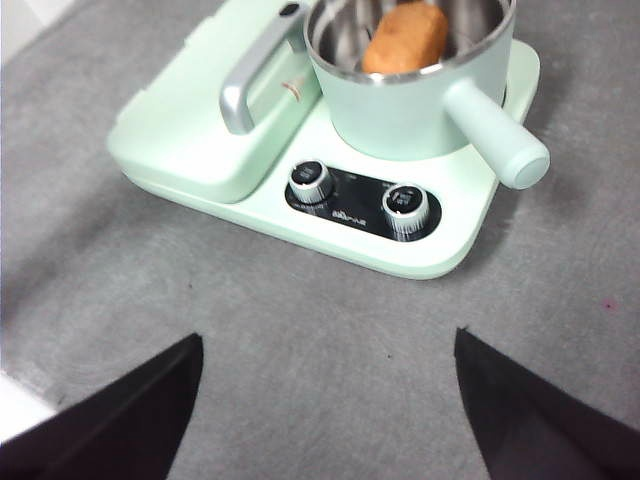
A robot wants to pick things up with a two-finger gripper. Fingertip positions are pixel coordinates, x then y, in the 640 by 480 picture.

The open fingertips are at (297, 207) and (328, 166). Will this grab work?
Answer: Yes

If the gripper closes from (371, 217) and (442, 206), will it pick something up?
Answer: Yes

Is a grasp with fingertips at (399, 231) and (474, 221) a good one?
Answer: No

